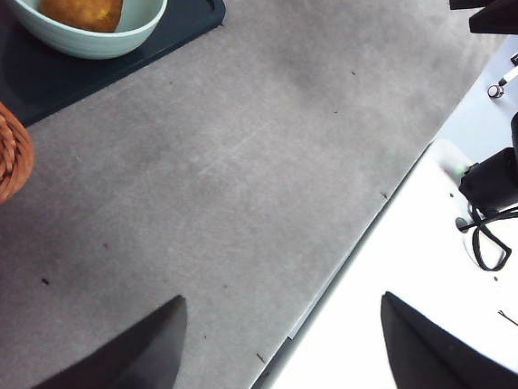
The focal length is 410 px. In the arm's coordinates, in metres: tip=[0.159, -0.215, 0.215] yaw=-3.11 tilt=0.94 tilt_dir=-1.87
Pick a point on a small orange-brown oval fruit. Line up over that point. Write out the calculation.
Small orange-brown oval fruit: at (86, 9)
Spot straight below the gripper: (172, 381)
Gap right in the picture ~ -0.105 m
Gap up in the picture ~ 0.248 m
Picture right, in the arm's axes = (cos(yaw), sin(yaw)) = (cos(-3.11), sin(-3.11)) = (-1.000, -0.032)
Picture up, in the arm's axes = (-sin(yaw), cos(yaw)) = (0.032, -1.000)
Move = gap right * picture right + gap up * picture up = -0.105 * (-1.000, -0.032) + 0.248 * (0.032, -1.000) = (0.113, -0.245) m
Target = tip + move = (0.159, -0.215) + (0.113, -0.245) = (0.272, -0.460) m
Distance to move = sqrt(0.113**2 + (-0.245)**2) = 0.270 m
Already lined up (within 0.02 m)? 0.270 >= 0.02, so no
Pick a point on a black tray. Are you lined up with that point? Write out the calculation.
Black tray: at (36, 80)
Spot straight below the gripper: (172, 381)
Gap right in the picture ~ -0.132 m
Gap up in the picture ~ 0.206 m
Picture right, in the arm's axes = (cos(yaw), sin(yaw)) = (cos(-3.11), sin(-3.11)) = (-1.000, -0.032)
Picture up, in the arm's axes = (-sin(yaw), cos(yaw)) = (0.032, -1.000)
Move = gap right * picture right + gap up * picture up = -0.132 * (-1.000, -0.032) + 0.206 * (0.032, -1.000) = (0.139, -0.202) m
Target = tip + move = (0.159, -0.215) + (0.139, -0.202) = (0.298, -0.417) m
Distance to move = sqrt(0.139**2 + (-0.202)**2) = 0.245 m
Lined up (within 0.02 m)? 0.245 >= 0.02, so no
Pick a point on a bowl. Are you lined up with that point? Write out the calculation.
Bowl: at (145, 4)
Spot straight below the gripper: (172, 381)
Gap right in the picture ~ -0.068 m
Gap up in the picture ~ 0.286 m
Picture right, in the arm's axes = (cos(yaw), sin(yaw)) = (cos(-3.11), sin(-3.11)) = (-1.000, -0.032)
Picture up, in the arm's axes = (-sin(yaw), cos(yaw)) = (0.032, -1.000)
Move = gap right * picture right + gap up * picture up = -0.068 * (-1.000, -0.032) + 0.286 * (0.032, -1.000) = (0.077, -0.284) m
Target = tip + move = (0.159, -0.215) + (0.077, -0.284) = (0.236, -0.499) m
Distance to move = sqrt(0.077**2 + (-0.284)**2) = 0.294 m
Lined up (within 0.02 m)? 0.294 >= 0.02, so no
